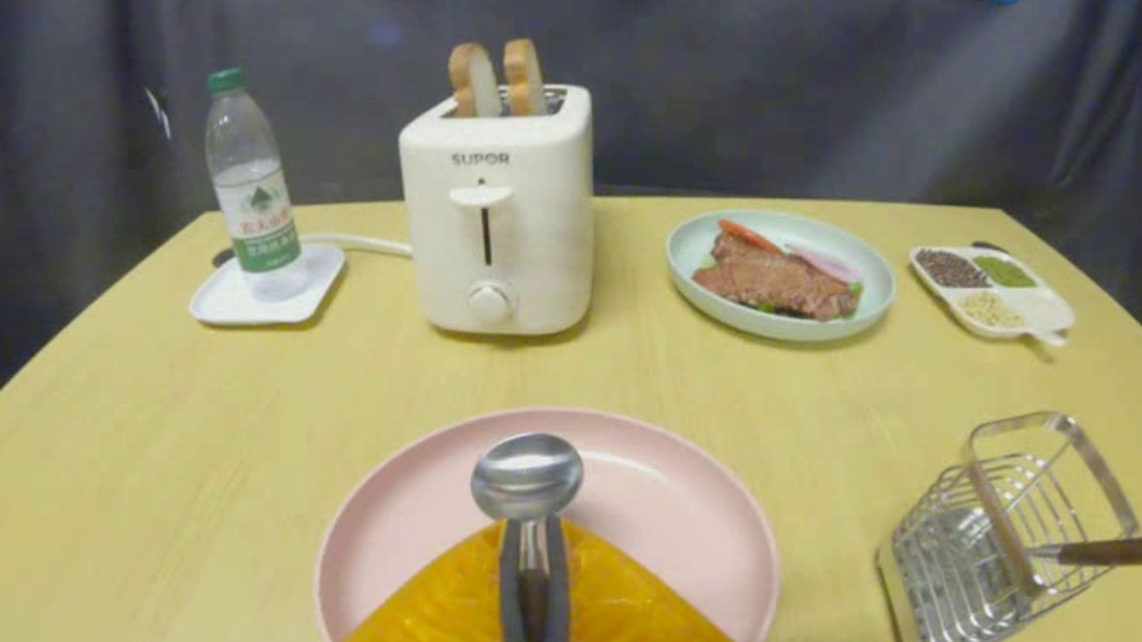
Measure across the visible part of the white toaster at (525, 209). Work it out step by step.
True size: about 12.3 cm
Opposite edges: (408, 211), (591, 209)
Size in the image = sqrt((591 - 408)^2 + (211 - 209)^2) = 183 px
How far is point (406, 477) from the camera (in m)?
0.280
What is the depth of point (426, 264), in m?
0.396
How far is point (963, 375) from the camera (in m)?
0.349
